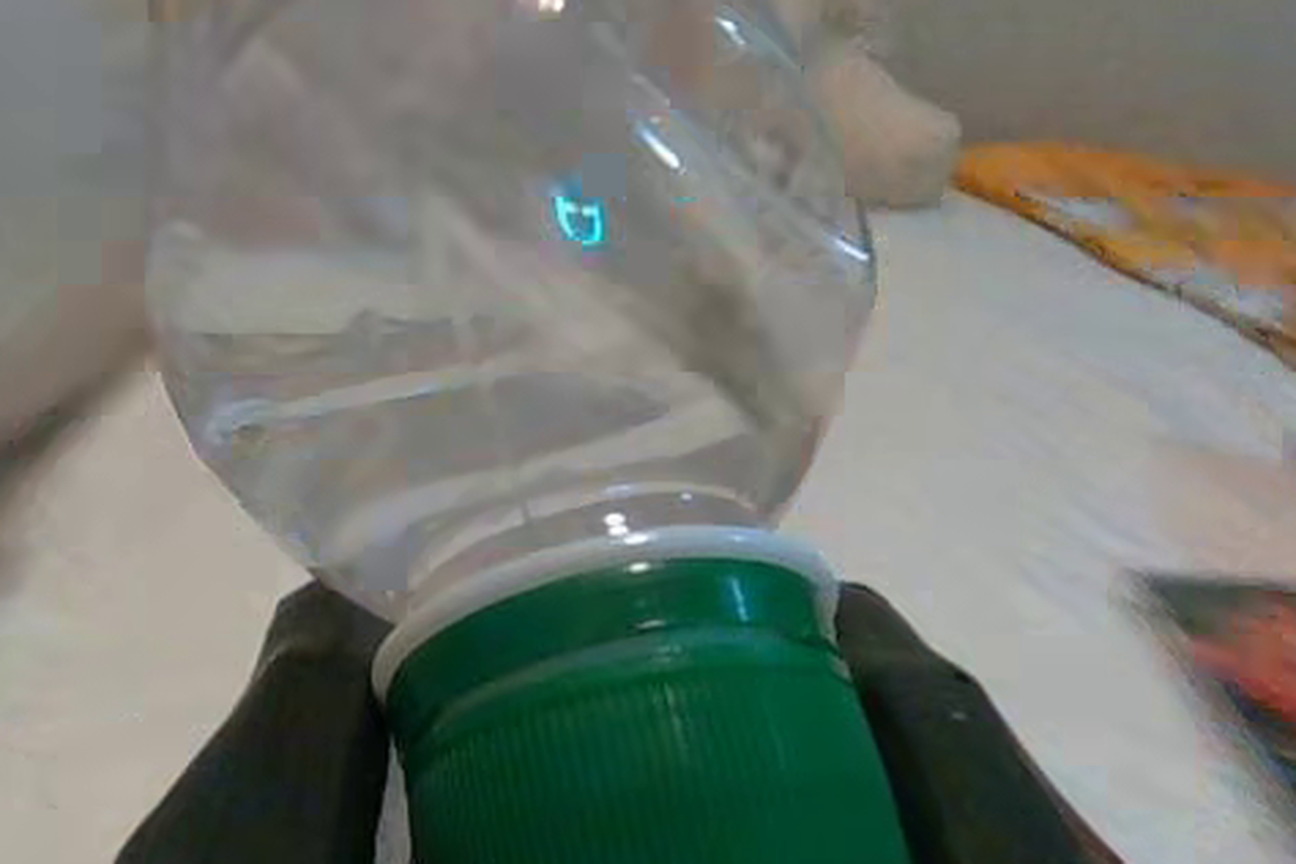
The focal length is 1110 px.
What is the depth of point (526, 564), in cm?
6.8
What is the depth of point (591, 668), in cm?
6.3
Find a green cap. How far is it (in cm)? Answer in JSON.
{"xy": [654, 810], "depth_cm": 5.9}
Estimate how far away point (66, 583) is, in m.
0.429
